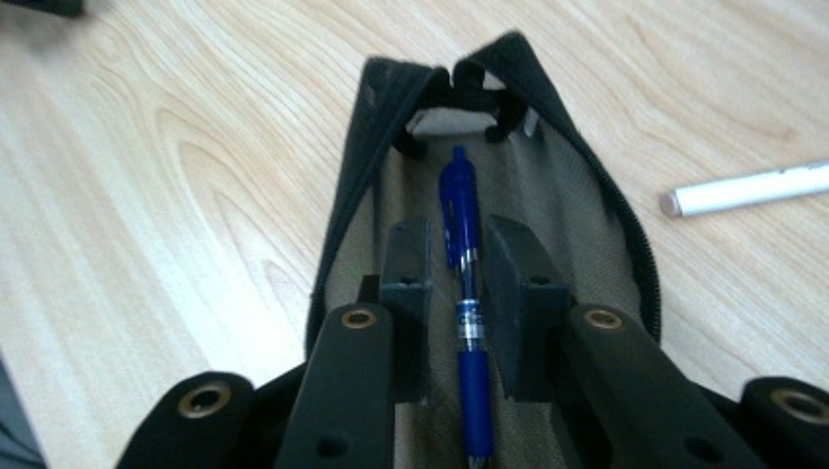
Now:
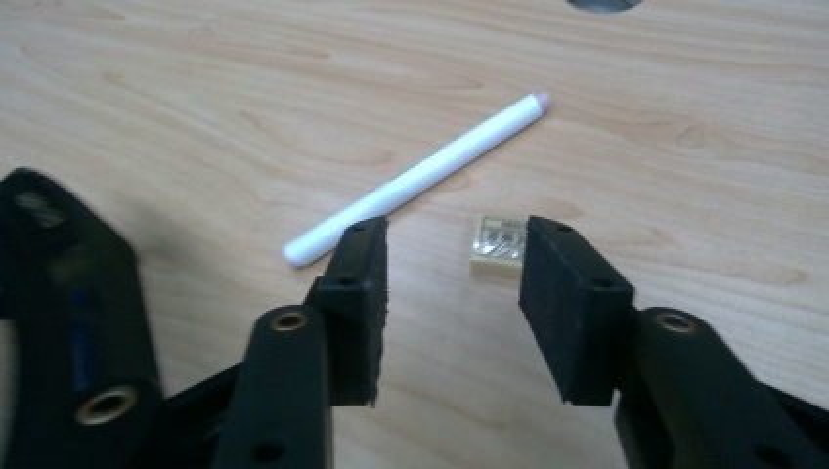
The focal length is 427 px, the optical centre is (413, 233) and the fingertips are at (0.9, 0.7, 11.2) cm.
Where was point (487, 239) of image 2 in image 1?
out of view
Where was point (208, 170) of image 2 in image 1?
[583, 71]
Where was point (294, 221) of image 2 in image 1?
[669, 163]
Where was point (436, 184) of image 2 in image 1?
out of view
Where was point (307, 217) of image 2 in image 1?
[685, 166]
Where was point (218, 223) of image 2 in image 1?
[589, 132]
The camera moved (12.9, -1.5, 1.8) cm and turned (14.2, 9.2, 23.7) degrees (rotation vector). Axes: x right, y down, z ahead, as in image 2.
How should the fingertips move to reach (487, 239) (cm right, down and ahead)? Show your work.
In image 1: out of view, so can't triangulate
Estimated depth ≈ 16.9 cm
Right of the camera = (x − centre x) × depth / focal length = (487 − 413) × 16.9 / 427 = 2.9 cm
Down from the camera = (y − centre y) × depth / focal length = (239 − 233) × 16.9 / 427 = 0.2 cm
Offset = (right, down, depth) − fingertips = (2.9, 0.2, 16.9) − (0.9, 0.7, 11.2) = (2.0, -0.5, 5.7) cm
Between the fingers? no
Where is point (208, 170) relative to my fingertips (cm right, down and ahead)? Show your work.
In image 1: (583, 71)
Lens distortion: small
With the camera's turn undone = (583, 71) rotated by (-14.2, -9.2, -23.7) degrees = (451, 150)
Disparity in x = 451 − 208 = 243 px
Pixels from centre = 451 − 413 = 38 px
Depth = (focal length × move right − pixels from centre × move ahead) / disparity = (427 × 12.9 − 38 × 1.8) / 243 = (5508.3 − 68.4) / 243 = 5439.9 / 243 = 22.4 cm
Right of the camera = (x − centre x) × depth / focal length = (208 − 413) × 22.4 / 427 = -10.8 cm
Down from the camera = (y − centre y) × depth / focal length = (170 − 233) × 22.4 / 427 = -3.3 cm
Offset = (right, down, depth) − fingertips = (-10.8, -3.3, 22.4) − (0.9, 0.7, 11.2) = (-11.7, -4.0, 11.2) cm
Between the fingers? no
